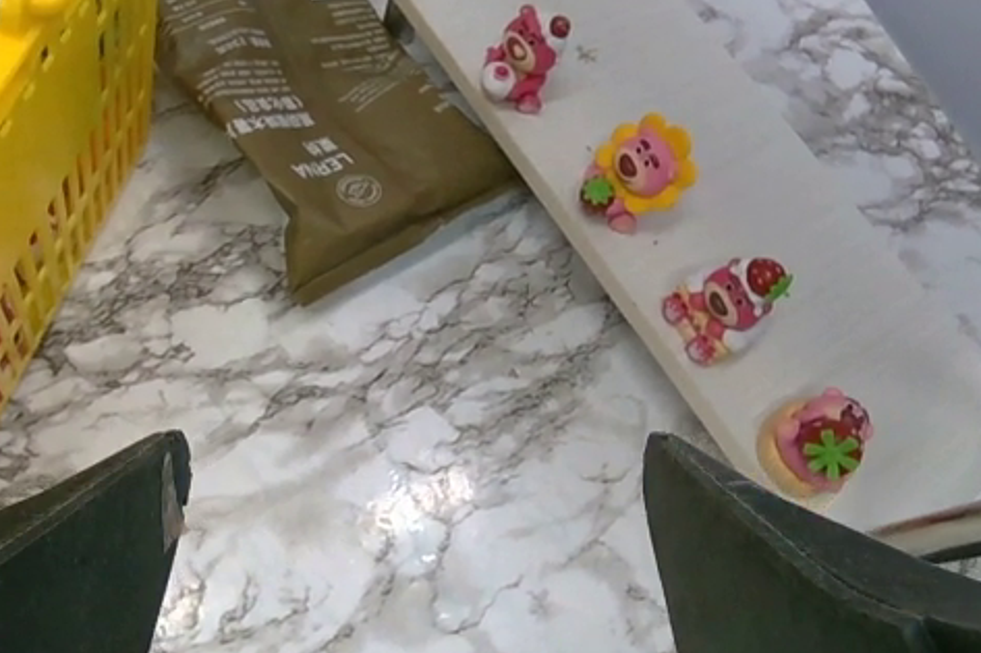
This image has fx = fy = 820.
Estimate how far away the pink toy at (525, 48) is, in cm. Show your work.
Physical size ≈ 5.3 cm
Edges: (505, 101), (538, 16)
Apparent size = √((538 - 505)² + (101 - 16)²) = 91 px
Distance from the camera = focal length · physical size / apparent size = 820 · 5.3 / 91 = 47.8 cm
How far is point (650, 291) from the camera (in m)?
0.488
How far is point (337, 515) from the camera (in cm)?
46.0
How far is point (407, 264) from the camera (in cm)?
53.1
